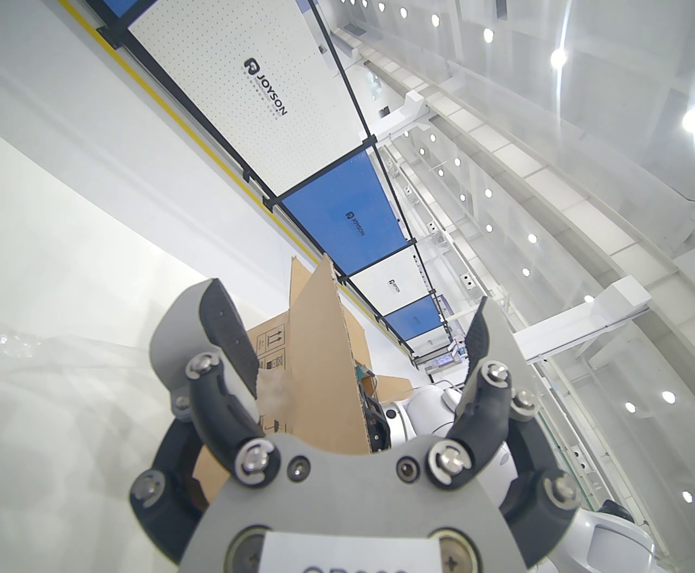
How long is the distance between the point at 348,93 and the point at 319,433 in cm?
232.1

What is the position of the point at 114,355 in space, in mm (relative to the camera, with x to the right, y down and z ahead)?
(-278, 80, 286)

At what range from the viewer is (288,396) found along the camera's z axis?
25.5 cm

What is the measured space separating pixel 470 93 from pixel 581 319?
703.2 cm

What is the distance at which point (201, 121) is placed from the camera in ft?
5.971

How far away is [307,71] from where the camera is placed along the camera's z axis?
1.746 m

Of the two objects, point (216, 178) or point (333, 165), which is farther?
point (333, 165)

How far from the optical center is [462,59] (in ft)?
22.840

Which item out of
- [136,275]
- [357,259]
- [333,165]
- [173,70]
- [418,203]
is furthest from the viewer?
[418,203]

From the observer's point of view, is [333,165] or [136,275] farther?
[333,165]

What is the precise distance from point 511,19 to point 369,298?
669.9cm

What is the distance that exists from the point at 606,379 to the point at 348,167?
362.79 inches

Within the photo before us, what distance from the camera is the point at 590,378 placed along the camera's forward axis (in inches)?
282.10

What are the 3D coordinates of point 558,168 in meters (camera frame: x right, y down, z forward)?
(5.223, -3.021, 6.309)

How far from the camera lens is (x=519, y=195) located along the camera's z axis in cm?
728.0

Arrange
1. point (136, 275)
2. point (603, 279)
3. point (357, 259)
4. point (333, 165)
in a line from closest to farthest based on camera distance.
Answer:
point (136, 275)
point (333, 165)
point (357, 259)
point (603, 279)

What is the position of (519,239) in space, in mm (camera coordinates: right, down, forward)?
(5001, -1427, 7685)

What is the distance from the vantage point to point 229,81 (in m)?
1.695

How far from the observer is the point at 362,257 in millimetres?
3317

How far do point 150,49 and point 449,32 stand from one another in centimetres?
848.8

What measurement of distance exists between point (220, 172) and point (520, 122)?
7932 millimetres

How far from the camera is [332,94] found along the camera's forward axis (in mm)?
1889

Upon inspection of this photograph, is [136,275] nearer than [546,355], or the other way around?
[136,275]
